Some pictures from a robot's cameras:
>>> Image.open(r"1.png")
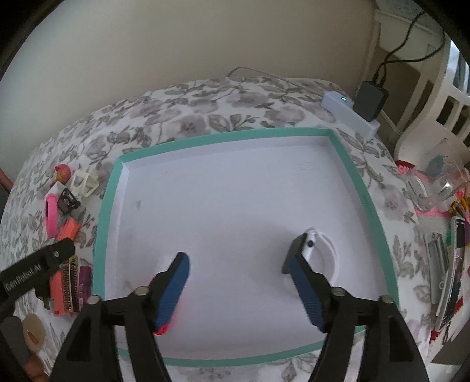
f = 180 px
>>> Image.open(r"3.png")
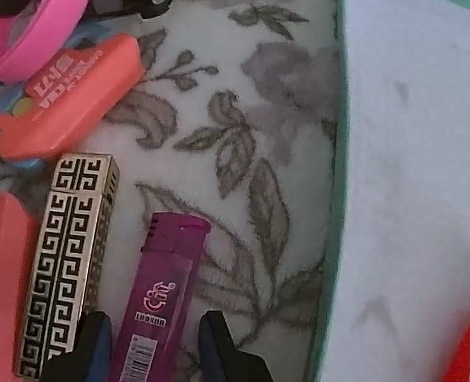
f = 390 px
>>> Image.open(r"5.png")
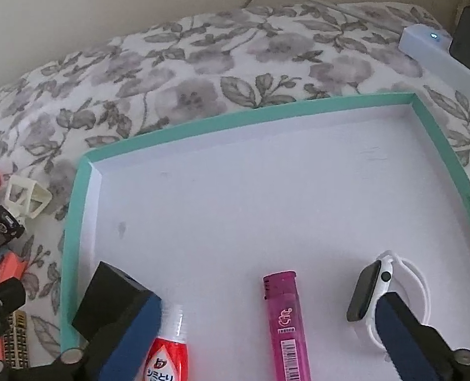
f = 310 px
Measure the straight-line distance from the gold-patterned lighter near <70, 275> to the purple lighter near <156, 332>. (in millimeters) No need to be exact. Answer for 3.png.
The actual distance between the gold-patterned lighter near <70, 275> and the purple lighter near <156, 332> is close to 33 millimeters.

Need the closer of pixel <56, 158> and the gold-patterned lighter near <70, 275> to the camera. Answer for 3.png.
Checking pixel <56, 158> against the gold-patterned lighter near <70, 275>, the one with less depth is the gold-patterned lighter near <70, 275>.

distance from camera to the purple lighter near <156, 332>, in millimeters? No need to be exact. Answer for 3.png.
The camera depth at the purple lighter near <156, 332> is 112 millimeters.

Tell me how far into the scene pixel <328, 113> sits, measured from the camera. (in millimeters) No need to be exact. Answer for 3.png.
From where the picture was taken, pixel <328, 113> is about 157 millimeters away.

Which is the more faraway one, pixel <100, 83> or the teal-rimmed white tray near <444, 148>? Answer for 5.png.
Between the teal-rimmed white tray near <444, 148> and pixel <100, 83>, the one that lies farther from the camera is pixel <100, 83>.

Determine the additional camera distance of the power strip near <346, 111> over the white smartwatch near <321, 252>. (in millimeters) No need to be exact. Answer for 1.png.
The power strip near <346, 111> sits deeper in the scene than the white smartwatch near <321, 252>, by 85 millimeters.

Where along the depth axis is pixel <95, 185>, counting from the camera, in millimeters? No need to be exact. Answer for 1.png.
The distance between the lens and pixel <95, 185> is 217 millimeters.

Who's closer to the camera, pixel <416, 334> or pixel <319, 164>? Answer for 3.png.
The nearer to the camera, of pixel <416, 334> and pixel <319, 164>, is pixel <416, 334>.

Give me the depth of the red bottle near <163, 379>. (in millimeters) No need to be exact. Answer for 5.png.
The distance from the camera to the red bottle near <163, 379> comes out to 149 millimeters.

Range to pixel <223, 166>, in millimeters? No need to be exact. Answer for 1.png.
Pixel <223, 166> appears at a camera distance of 213 millimeters.

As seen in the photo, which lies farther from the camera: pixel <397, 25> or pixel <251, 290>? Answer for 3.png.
From the camera's viewpoint, the farther of pixel <397, 25> and pixel <251, 290> is pixel <397, 25>.

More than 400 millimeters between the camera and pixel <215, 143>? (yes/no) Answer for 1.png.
No.

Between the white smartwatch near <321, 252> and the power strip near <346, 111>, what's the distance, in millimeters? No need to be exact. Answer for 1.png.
The distance of the white smartwatch near <321, 252> from the power strip near <346, 111> is about 253 millimeters.

